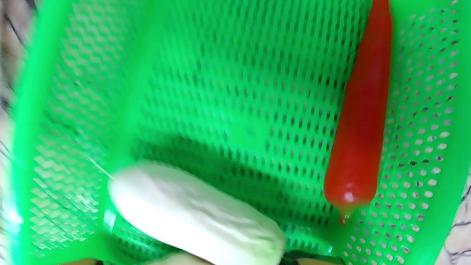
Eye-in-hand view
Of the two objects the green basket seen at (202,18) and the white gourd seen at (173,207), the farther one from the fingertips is the green basket.
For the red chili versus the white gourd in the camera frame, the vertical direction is up.
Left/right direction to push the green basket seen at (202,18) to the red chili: right.
